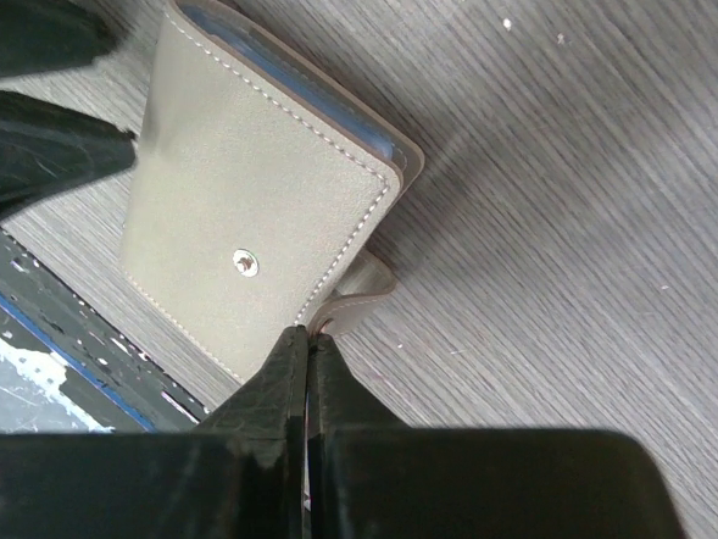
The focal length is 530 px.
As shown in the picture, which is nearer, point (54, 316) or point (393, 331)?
point (393, 331)

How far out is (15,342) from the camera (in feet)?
1.001

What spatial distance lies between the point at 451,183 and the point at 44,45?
121 mm

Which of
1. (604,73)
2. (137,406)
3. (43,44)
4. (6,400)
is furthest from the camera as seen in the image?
(6,400)

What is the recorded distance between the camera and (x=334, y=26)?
131mm

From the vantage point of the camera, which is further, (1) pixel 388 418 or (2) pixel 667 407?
(2) pixel 667 407

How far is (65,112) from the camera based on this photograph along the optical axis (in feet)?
0.402

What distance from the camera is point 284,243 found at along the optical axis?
0.139 m

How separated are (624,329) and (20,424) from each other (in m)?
0.438

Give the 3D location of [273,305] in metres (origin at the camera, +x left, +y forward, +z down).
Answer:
(0.025, 0.152, 0.011)

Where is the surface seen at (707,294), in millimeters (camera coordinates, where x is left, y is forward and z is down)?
(-88, 139, 6)

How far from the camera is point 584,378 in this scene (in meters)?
0.170

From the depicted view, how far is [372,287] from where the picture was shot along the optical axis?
6.46 inches

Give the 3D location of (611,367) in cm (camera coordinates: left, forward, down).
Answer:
(-7.6, 16.4, 3.0)

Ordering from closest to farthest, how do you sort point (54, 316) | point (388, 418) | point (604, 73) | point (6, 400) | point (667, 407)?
point (388, 418) → point (604, 73) → point (667, 407) → point (54, 316) → point (6, 400)

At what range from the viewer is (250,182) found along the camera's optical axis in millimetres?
135

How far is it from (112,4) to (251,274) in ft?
0.290

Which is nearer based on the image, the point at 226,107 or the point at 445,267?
the point at 226,107

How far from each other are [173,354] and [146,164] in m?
0.128

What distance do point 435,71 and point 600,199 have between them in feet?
0.168

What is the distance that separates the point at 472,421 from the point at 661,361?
0.071 meters

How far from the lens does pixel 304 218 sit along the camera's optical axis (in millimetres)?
133

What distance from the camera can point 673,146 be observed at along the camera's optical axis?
0.121 metres
